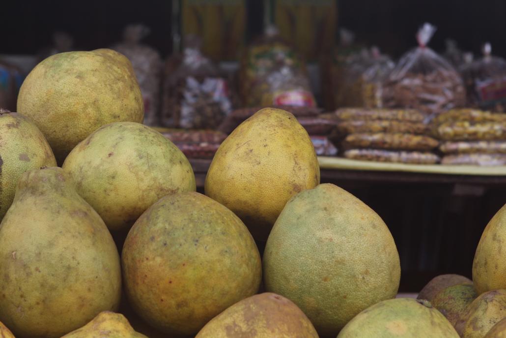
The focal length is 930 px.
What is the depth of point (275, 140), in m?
1.14
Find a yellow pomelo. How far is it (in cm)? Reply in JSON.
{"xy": [263, 169], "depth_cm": 112.6}
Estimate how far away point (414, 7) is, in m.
2.33
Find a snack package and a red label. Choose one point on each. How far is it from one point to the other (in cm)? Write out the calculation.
Snack package: pixel (143, 69), depth ≈ 215.2 cm
Red label: pixel (295, 99), depth ≈ 199.0 cm
Offset in the image plane ≈ 35.3 cm
Depth offset = 215.2 - 199.0 = 16.2 cm
Total distance = sqrt(offset in the image plane^2 + depth offset^2) = sqrt(35.3^2 + 16.2^2) = 38.8 cm
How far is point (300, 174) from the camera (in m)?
1.13
